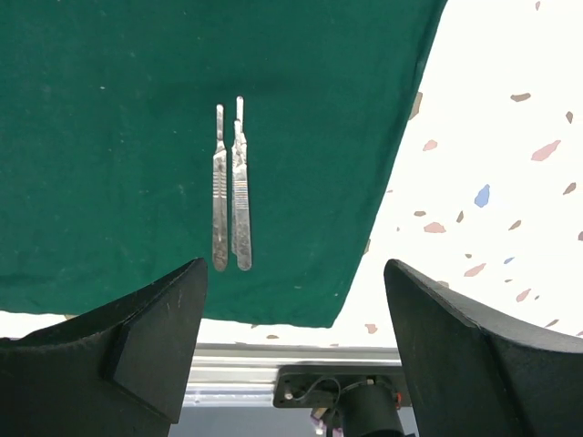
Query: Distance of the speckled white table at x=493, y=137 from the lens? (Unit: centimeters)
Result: 25.4 centimeters or so.
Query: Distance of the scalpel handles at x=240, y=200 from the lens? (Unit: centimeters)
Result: 25.9 centimeters or so.
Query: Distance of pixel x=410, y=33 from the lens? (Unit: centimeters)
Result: 20.7 centimeters or so.
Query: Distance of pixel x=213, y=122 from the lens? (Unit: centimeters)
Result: 22.6 centimeters or so.
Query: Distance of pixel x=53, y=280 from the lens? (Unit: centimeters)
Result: 28.3 centimeters or so.
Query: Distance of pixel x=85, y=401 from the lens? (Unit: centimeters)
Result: 6.5 centimeters or so.
